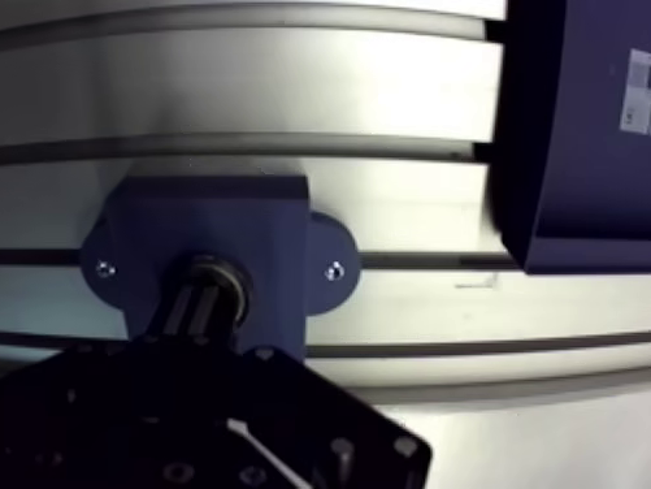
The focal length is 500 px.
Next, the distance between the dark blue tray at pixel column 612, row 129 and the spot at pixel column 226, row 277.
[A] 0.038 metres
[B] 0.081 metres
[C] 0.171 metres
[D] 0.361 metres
[C] 0.171 metres
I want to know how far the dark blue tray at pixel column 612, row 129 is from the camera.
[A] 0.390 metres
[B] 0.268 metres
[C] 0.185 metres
[C] 0.185 metres
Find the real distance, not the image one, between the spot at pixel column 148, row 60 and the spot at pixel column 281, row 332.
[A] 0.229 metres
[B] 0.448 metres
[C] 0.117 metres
[C] 0.117 metres
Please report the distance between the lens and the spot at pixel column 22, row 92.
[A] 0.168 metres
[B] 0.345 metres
[A] 0.168 metres
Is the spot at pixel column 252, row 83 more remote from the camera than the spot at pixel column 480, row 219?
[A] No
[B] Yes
[A] No
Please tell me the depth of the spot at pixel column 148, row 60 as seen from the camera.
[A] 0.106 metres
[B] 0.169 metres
[B] 0.169 metres
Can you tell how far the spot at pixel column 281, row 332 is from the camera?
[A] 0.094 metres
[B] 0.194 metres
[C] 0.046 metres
[B] 0.194 metres
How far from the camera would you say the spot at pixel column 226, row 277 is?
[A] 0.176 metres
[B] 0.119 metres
[A] 0.176 metres
